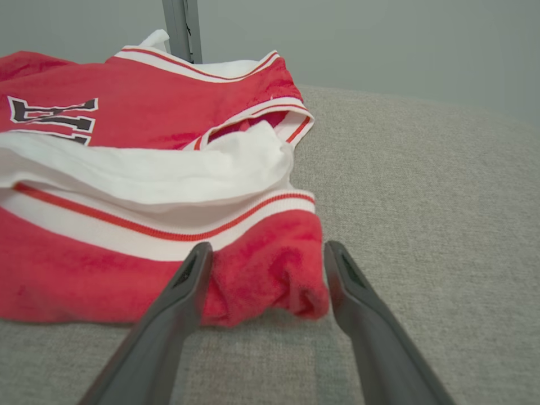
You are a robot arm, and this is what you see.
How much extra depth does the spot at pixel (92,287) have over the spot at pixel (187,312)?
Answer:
22 mm
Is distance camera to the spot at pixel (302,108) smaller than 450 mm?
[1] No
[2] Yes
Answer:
2
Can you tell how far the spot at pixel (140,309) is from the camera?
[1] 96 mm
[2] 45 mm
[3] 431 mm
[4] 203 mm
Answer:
1
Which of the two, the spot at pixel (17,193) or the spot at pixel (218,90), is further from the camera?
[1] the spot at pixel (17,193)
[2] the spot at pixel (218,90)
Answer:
2
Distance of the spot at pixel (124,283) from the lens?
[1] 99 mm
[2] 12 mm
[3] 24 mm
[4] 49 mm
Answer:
1
